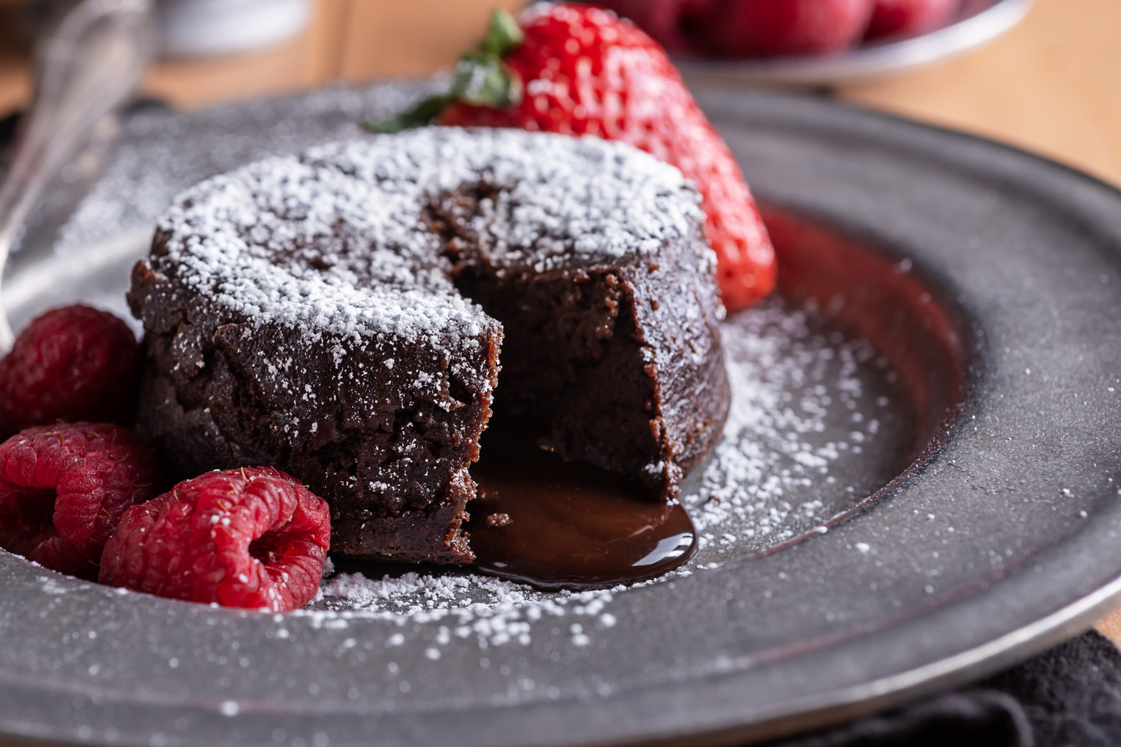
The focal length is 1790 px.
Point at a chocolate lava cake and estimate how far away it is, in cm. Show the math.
Pixel: (433, 320)
Edges: (150, 342), (721, 304)
Apparent size = sqrt((721 - 150)^2 + (342 - 304)^2) = 572 px
True size ≈ 6.8 cm
Depth = focal length * true size / apparent size = 1790 * 6.8 / 572 = 21.3 cm
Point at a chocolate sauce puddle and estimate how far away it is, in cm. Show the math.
Pixel: (569, 522)
Edges: (478, 495), (689, 557)
Apparent size = sqrt((689 - 478)^2 + (557 - 495)^2) = 220 px
True size ≈ 2.6 cm
Depth = focal length * true size / apparent size = 1790 * 2.6 / 220 = 21.2 cm
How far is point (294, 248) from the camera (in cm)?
21.2
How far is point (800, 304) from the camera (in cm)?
25.6
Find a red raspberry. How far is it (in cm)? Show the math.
Pixel: (226, 542)
Edges: (103, 553), (327, 533)
Apparent size = sqrt((327 - 103)^2 + (553 - 533)^2) = 225 px
True size ≈ 2.3 cm
Depth = focal length * true size / apparent size = 1790 * 2.3 / 225 = 18.3 cm
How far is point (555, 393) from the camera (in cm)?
22.2
